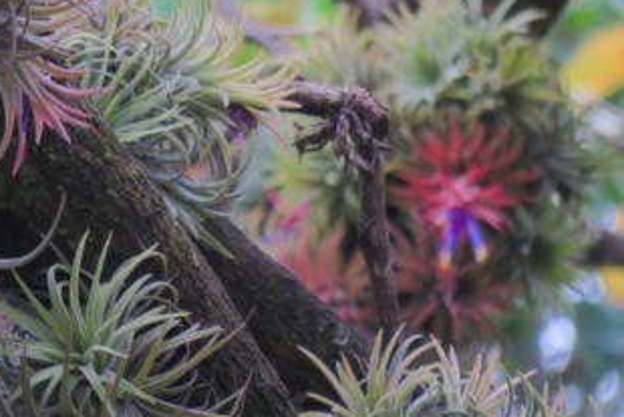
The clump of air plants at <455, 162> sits 114.0 cm from the camera.
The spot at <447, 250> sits 112.5 cm from the camera.
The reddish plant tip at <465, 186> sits 114.2 cm from the camera.
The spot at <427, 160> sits 114.0 cm from the camera.
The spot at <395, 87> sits 116.3 cm from the camera.
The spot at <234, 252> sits 78.9 cm from the camera.
